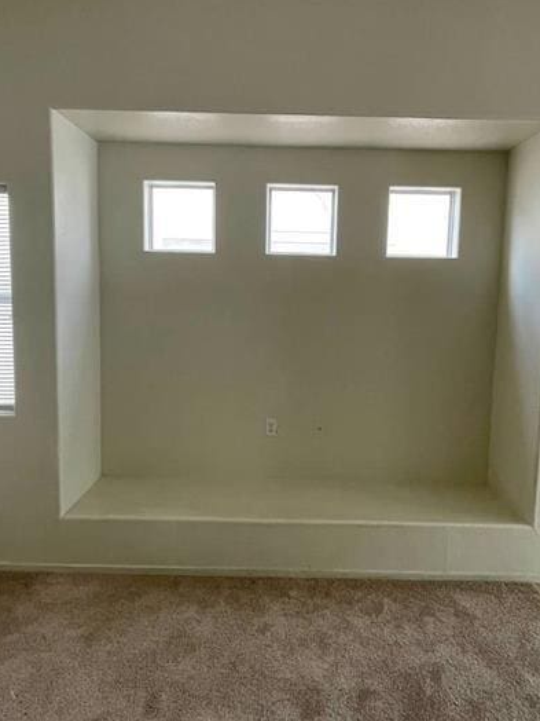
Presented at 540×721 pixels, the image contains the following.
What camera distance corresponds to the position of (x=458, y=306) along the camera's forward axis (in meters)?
2.77

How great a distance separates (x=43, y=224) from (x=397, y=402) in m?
2.33

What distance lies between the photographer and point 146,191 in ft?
9.01

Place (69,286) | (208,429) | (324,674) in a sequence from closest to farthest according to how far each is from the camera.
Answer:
(324,674) < (69,286) < (208,429)

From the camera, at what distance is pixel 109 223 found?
9.01 feet

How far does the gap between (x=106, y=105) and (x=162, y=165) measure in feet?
1.95

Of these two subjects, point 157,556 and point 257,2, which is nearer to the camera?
point 257,2

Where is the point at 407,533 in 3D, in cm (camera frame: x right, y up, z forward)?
(74, -92, 235)

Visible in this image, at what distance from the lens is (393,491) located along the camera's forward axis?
2756mm

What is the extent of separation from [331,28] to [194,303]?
1664mm

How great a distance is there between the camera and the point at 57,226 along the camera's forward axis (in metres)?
2.22

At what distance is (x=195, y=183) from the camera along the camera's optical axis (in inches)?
107

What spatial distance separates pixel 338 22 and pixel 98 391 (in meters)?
2.49

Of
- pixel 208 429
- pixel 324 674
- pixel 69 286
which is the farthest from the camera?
pixel 208 429

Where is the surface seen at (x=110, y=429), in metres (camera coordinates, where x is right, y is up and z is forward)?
(-1.06, -0.46, 2.93)

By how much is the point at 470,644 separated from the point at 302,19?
9.83 ft

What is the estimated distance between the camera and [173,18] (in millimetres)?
2047

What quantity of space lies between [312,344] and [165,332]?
965 millimetres

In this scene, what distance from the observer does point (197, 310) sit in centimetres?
281

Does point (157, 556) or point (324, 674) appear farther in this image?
point (157, 556)

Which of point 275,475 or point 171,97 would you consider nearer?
point 171,97

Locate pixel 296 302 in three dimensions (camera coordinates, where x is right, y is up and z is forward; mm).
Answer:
(172, 383, 2800)

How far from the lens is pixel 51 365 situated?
2288mm
